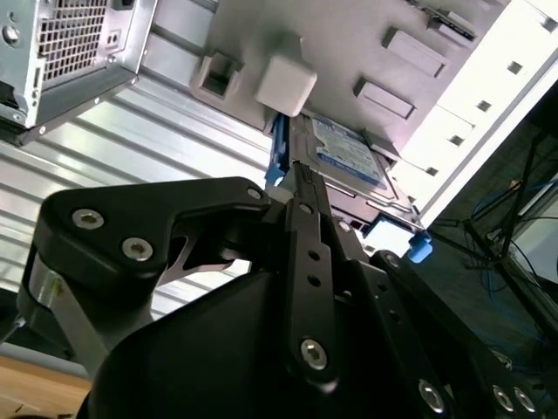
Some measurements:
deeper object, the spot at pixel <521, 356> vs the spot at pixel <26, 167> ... The spot at pixel <521, 356>
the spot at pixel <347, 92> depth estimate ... 32 centimetres
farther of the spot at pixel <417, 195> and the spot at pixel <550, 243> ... The spot at pixel <550, 243>
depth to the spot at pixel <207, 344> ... 6 centimetres
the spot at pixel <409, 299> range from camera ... 10 centimetres
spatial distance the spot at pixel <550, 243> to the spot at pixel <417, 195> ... 121 centimetres
